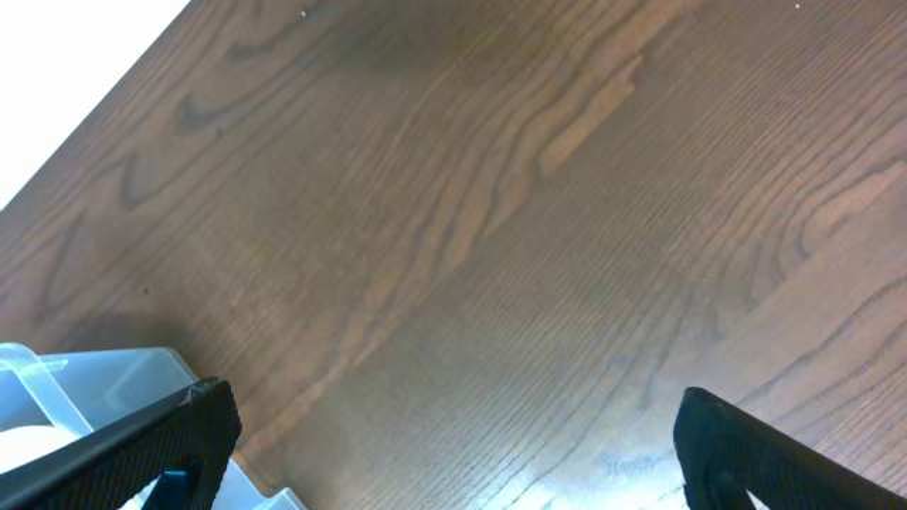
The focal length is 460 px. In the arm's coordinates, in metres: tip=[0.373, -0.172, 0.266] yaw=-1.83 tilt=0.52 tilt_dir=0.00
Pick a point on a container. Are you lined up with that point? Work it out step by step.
Container: at (71, 391)
Going straight down, the gripper lands at: (502, 323)
Error right in the image ≈ -0.285 m
Error up in the image ≈ -0.045 m
Image right, in the arm's axes = (cos(yaw), sin(yaw)) = (cos(-1.83), sin(-1.83)) = (-0.256, -0.967)
Image up, in the arm's axes = (-sin(yaw), cos(yaw)) = (0.967, -0.256)
Move = error right * image right + error up * image up = -0.285 * (-0.256, -0.967) + (-0.045) * (0.967, -0.256) = (0.029, 0.287) m
New position = tip + move = (0.373, -0.172) + (0.029, 0.287) = (0.402, 0.115) m
Length of the move = sqrt(0.029^2 + 0.287^2) = 0.288 m
Lined up (within 0.02 m)? 0.288 >= 0.02, so no
